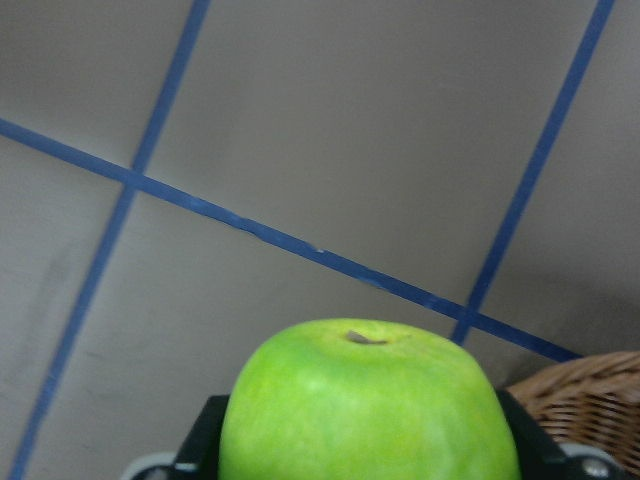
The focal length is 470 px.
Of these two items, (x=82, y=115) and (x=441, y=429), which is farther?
(x=82, y=115)

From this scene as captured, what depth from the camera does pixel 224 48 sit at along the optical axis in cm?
29.2

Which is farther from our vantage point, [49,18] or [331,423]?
[49,18]

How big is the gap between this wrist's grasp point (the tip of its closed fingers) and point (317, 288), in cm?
14.6

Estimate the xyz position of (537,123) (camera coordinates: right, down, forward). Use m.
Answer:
(0.136, -0.074, 0.293)

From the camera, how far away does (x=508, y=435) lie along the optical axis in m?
0.13

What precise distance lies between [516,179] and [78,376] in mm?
314

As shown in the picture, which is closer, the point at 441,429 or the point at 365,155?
the point at 441,429

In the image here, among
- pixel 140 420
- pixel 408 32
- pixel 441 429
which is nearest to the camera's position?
pixel 441 429

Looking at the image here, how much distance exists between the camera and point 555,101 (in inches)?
11.50

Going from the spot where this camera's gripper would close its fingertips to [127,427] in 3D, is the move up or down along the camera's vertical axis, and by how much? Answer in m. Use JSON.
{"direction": "down", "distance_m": 0.068}

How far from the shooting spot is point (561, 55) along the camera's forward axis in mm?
290

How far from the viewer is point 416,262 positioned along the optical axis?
0.988 feet

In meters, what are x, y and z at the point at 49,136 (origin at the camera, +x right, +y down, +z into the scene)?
(-0.174, -0.066, 0.296)

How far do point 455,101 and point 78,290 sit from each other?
0.890 ft

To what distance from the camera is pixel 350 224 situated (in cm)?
30.0

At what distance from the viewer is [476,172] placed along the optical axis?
0.972ft

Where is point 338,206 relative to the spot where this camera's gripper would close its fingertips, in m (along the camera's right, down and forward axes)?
(-0.001, -0.079, 0.139)

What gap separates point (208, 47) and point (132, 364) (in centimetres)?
21.1

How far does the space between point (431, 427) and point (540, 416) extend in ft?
0.72

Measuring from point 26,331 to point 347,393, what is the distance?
27.1 centimetres

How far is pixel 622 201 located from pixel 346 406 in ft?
0.86

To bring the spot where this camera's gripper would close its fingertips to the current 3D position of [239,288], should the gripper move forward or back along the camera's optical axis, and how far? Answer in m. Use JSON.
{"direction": "forward", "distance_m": 0.143}

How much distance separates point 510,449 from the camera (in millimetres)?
111

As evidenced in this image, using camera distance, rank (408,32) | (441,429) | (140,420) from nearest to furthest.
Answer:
(441,429)
(408,32)
(140,420)

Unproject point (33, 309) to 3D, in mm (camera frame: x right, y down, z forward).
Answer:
(-190, 46, 305)

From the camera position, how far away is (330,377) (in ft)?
0.42
